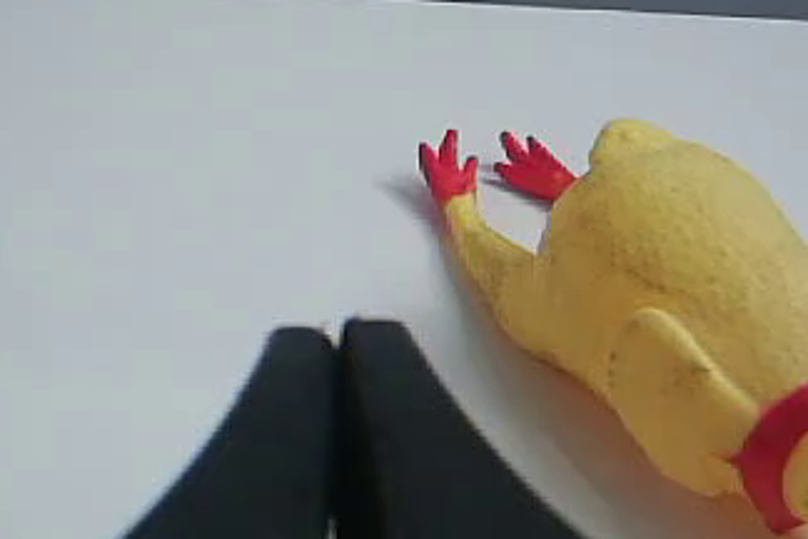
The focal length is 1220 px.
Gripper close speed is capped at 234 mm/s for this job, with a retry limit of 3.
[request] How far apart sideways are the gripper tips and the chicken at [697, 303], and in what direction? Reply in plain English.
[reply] The side-to-side move that centers the gripper on the chicken at [697, 303] is 99 millimeters to the right.
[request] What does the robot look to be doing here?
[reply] It looks like it's moving in to pick up the toy on the white surface, though it isn't holding it yet.
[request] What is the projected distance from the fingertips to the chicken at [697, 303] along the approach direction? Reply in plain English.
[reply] For the fingertips to be even with the chicken at [697, 303], the arm must advance 199 millimeters.
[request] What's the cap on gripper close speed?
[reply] 234 mm/s
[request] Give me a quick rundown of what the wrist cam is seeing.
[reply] A yellow rubber chicken with red feet and a red band near its neck lies on a plain white surface, running off the right edge of the frame. Two dark gripper fingers come up from the bottom, close together, with nothing visible between their tips. A strip of grey shows along the top edge.
